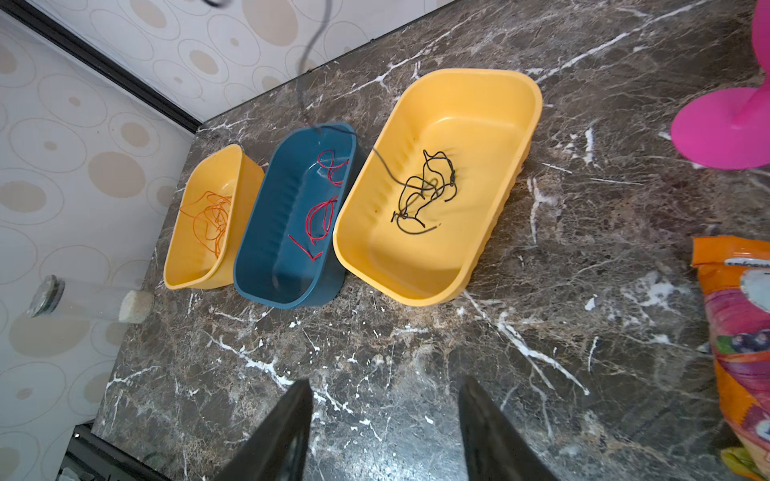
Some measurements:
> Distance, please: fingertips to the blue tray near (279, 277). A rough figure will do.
roughly 36 centimeters
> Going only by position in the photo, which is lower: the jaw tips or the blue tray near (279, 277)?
the jaw tips
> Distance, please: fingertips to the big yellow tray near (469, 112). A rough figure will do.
roughly 33 centimeters
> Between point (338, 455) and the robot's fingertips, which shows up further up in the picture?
the robot's fingertips
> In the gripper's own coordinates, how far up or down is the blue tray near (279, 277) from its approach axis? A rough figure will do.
down 15 centimeters
